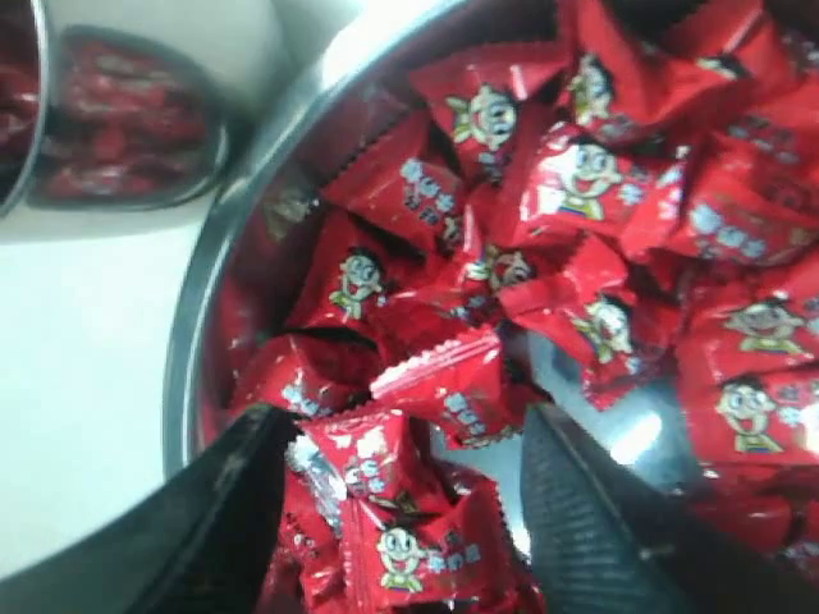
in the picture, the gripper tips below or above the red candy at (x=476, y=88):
below
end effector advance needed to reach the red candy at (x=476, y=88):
2.2 centimeters
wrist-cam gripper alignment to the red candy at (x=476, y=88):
right by 1.4 centimeters, then up by 6.4 centimeters
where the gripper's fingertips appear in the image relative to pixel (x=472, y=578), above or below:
above
